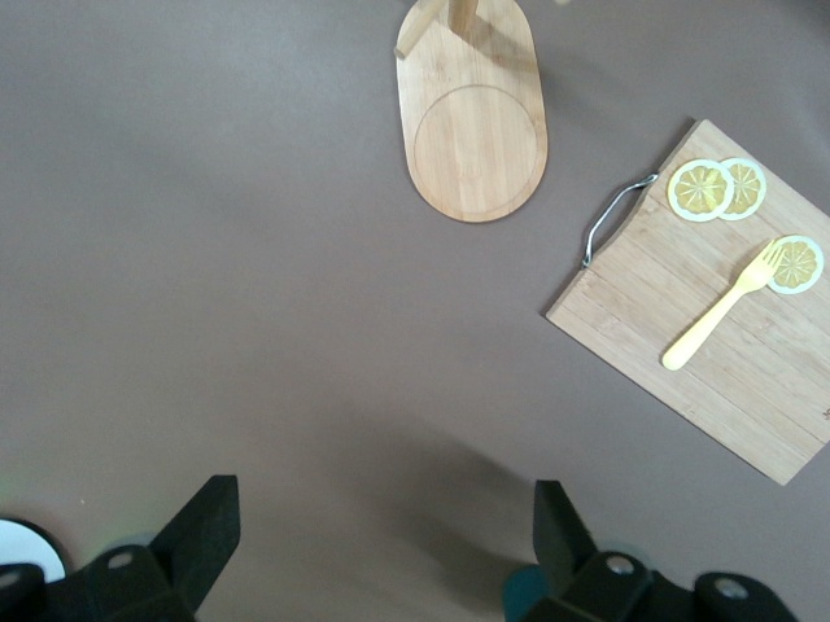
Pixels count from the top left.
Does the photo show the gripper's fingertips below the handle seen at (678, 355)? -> yes
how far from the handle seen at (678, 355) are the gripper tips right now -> approx 44.8cm
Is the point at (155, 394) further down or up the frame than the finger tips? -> up
